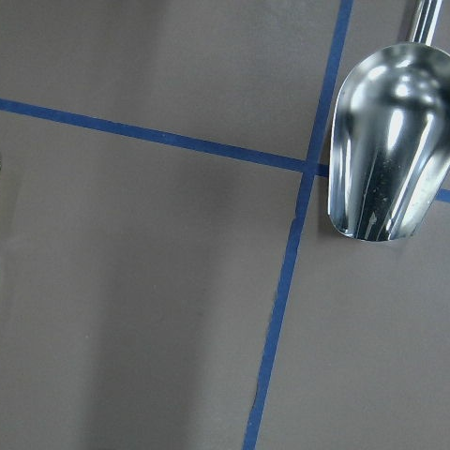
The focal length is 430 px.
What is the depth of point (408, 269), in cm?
35.1
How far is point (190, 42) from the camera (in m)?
0.37
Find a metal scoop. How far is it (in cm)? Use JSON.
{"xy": [405, 102], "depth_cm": 32.4}
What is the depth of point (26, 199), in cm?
37.5
